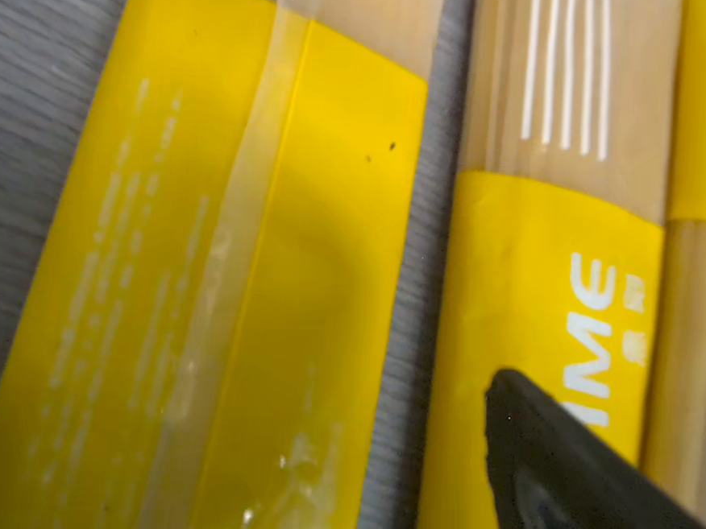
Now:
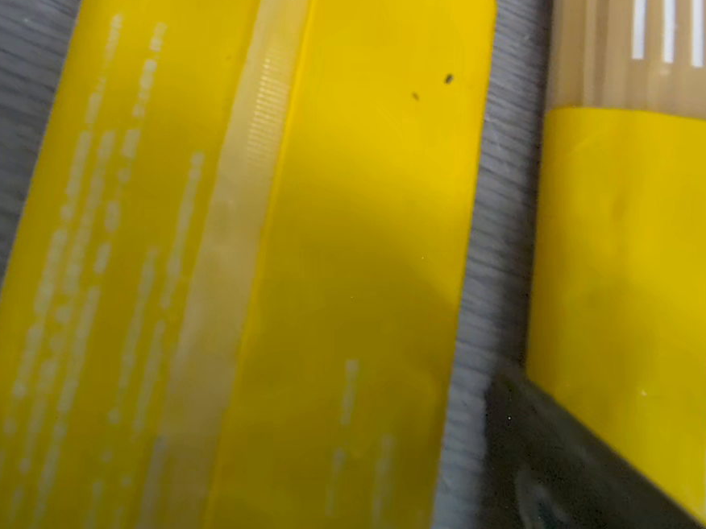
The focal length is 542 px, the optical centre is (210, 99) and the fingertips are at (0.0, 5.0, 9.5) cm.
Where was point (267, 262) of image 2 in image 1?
[254, 285]
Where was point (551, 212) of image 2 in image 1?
[458, 253]
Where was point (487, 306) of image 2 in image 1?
[406, 326]
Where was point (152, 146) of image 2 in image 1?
[170, 188]
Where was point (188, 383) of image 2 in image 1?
[189, 380]
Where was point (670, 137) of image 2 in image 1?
[544, 199]
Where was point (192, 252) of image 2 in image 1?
[197, 275]
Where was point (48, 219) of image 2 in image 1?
[83, 242]
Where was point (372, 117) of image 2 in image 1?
[335, 172]
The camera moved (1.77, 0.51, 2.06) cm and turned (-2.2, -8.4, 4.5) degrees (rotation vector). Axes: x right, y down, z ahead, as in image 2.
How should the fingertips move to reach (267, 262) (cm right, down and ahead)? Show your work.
Match in image 1: (254, 285)
Lens distortion: small
With the camera's turn undone = (254, 285) rotated by (2.2, 8.4, -4.5) degrees = (348, 259)
Parallax in x = 348 − 267 = 81 px
Pixels from centre = 348 − 210 = 138 px
Depth = (focal length × move right − pixels from centre × move ahead) ÷ parallax = (542 × 1.77 − 138 × 2.06) ÷ 81 = (959.34 − 284.28) ÷ 81 = 675.06 ÷ 81 = 8.3 cm
Right of the camera = (x − centre x) × depth ÷ focal length = (267 − 210) × 8.3 ÷ 542 = 0.9 cm
Down from the camera = (y − centre y) × depth ÷ focal length = (262 − 99) × 8.3 ÷ 542 = 2.5 cm
From the fingertips = (right, down, depth) − fingertips = (0.9, 2.5, 8.3) − (0.0, 5.0, 9.5) = (0.9, -2.5, -1.2) cm
Between the fingers? no
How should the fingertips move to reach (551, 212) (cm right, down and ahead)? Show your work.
Match in image 1: (458, 253)
Lens distortion: small
With the camera's turn undone = (458, 253) rotated by (2.2, 8.4, -4.5) degrees = (570, 218)
Parallax in x = 570 − 551 = 19 px
Pixels from centre = 570 − 210 = 360 px
Depth = (focal length × move right − pixels from centre × move ahead) ÷ parallax = (542 × 1.77 − 360 × 2.06) ÷ 19 = (959.34 − 741.6) ÷ 19 = 217.74 ÷ 19 = 11.5 cm
Right of the camera = (x − centre x) × depth ÷ focal length = (551 − 210) × 11.5 ÷ 542 = 7.2 cm
Down from the camera = (y − centre y) × depth ÷ focal length = (212 − 99) × 11.5 ÷ 542 = 2.4 cm
From the fingertips = (right, down, depth) − fingertips = (7.2, 2.4, 11.5) − (0.0, 5.0, 9.5) = (7.2, -2.6, 2.0) cm
Between the fingers? no
